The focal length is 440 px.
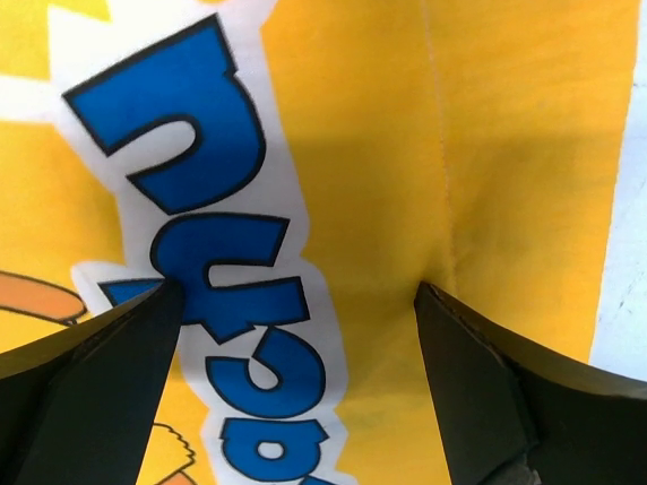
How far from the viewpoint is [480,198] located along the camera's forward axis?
0.424 ft

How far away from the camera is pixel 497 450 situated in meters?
0.09

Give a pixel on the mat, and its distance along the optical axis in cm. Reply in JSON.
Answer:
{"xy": [498, 113], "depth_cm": 11.7}

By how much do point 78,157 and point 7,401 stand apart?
0.07 metres

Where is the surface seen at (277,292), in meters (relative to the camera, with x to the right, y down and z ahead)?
(-0.015, 0.016, 0.145)

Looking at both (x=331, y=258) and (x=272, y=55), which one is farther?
(x=331, y=258)

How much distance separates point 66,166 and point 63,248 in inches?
1.11

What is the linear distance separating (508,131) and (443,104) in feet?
0.07

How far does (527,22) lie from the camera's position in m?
0.10

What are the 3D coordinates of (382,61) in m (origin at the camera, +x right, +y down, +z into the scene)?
(0.015, -0.045, 0.109)

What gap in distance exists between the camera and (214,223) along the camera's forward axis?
0.13 m

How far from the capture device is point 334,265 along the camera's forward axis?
140mm

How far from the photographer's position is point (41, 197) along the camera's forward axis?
4.96 inches

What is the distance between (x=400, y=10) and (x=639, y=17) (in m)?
0.06

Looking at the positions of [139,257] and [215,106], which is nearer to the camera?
[215,106]

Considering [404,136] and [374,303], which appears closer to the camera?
[404,136]

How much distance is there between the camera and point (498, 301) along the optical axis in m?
0.15

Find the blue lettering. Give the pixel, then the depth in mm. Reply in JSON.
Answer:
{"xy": [215, 239], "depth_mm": 134}

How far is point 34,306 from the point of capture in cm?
14.7
